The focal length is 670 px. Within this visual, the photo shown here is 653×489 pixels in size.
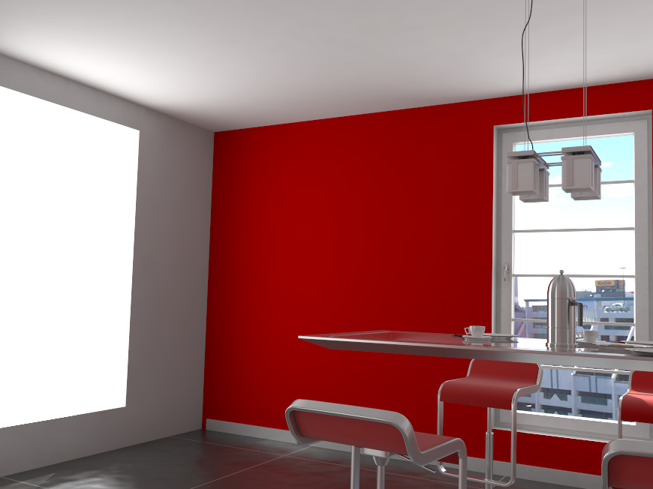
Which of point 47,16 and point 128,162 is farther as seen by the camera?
point 128,162

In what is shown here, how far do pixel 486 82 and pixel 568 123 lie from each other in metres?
0.67

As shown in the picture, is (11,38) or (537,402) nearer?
(11,38)

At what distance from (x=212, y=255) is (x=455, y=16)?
319 cm

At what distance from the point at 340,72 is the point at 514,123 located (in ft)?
4.25

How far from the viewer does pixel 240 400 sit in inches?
219

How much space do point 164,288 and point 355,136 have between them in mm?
1950

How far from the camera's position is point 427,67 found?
4.14 meters

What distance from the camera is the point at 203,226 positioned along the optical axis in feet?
19.0

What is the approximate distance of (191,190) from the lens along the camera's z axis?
566 centimetres

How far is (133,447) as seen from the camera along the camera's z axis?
495 cm

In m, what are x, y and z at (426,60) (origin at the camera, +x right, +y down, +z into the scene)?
(0.60, -1.11, 4.02)

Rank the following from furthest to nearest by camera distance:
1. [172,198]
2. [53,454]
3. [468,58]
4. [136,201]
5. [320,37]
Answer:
[172,198] → [136,201] → [53,454] → [468,58] → [320,37]

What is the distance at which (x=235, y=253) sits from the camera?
5.70 metres

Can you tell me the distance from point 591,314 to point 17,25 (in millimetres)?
3905

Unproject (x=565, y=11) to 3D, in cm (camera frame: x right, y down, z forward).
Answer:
(118, -115, 330)

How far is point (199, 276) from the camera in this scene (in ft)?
18.8

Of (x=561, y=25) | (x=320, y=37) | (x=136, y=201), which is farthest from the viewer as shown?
(x=136, y=201)

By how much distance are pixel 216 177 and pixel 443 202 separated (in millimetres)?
2112

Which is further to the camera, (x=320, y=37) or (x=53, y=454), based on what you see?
(x=53, y=454)

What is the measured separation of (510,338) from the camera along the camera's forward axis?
2.90 m

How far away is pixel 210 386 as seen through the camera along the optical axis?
5.72m

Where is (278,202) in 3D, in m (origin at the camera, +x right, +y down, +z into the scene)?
(-0.40, -0.35, 5.53)
